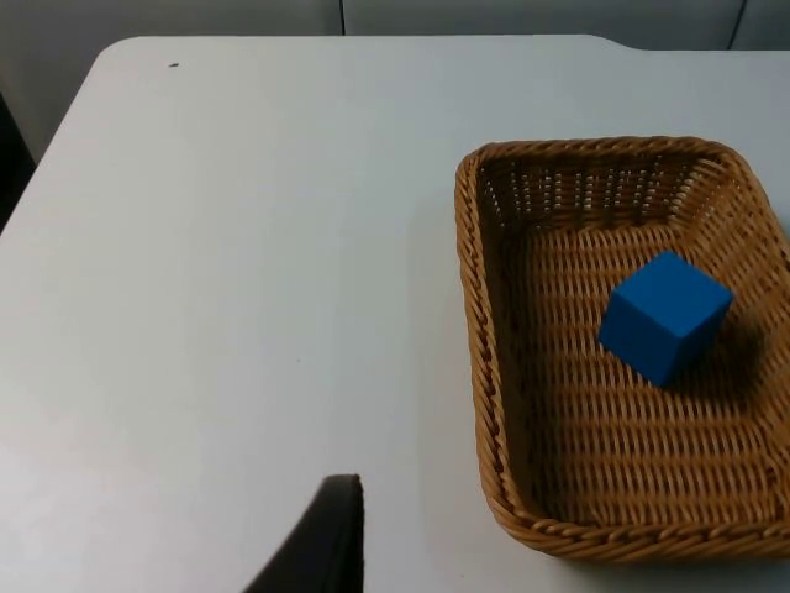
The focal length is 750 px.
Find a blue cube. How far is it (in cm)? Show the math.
Position in the image: (668, 309)
Opposite edges: (630, 364), (694, 268)
Size in the image = √((694 - 630)² + (364 - 268)²) = 115 px
Actual size ≈ 6.8 cm
Depth = focal length · actual size / size in the image = 750 · 6.8 / 115 = 44.3 cm
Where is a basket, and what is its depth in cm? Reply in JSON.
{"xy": [607, 466], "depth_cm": 43.0}
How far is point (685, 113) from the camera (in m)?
0.67
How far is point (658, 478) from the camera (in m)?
0.42
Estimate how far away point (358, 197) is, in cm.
60.2
